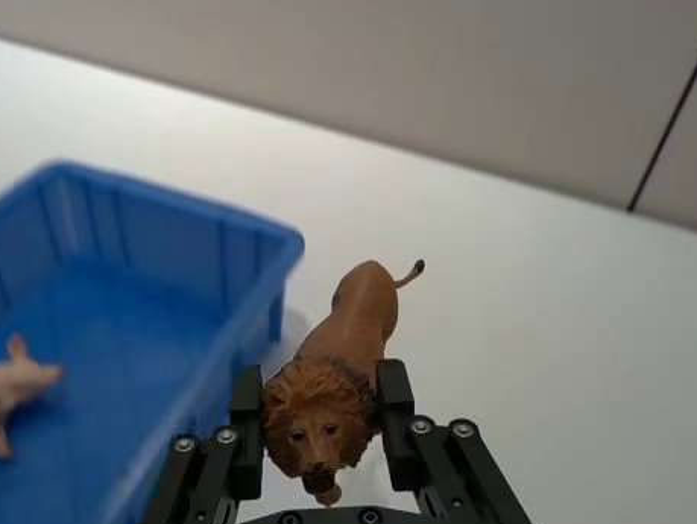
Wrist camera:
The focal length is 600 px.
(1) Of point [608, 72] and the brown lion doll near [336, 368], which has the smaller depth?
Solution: The brown lion doll near [336, 368], by the look of it.
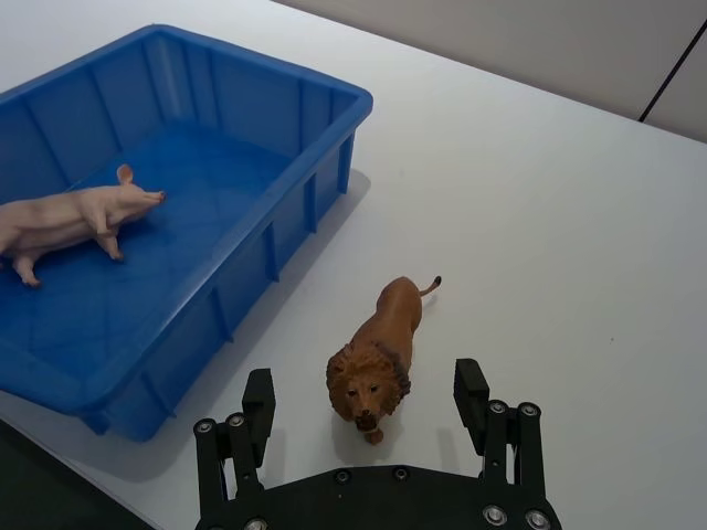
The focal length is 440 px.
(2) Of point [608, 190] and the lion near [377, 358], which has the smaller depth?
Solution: The lion near [377, 358], by the look of it.
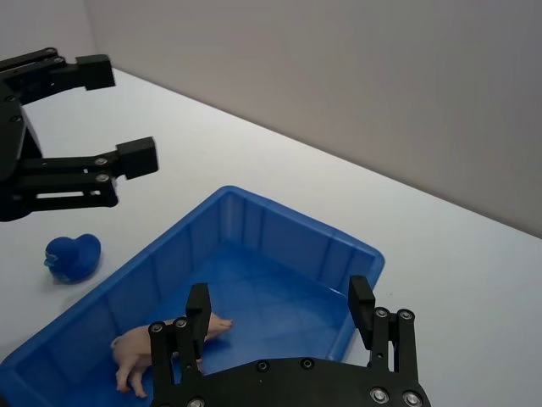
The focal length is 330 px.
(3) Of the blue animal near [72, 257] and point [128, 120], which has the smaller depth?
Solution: The blue animal near [72, 257], by the look of it.
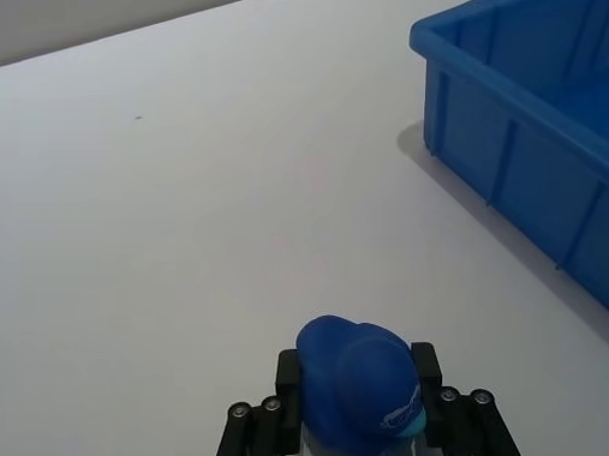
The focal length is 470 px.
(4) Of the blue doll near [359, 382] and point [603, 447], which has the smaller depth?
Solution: The blue doll near [359, 382], by the look of it.
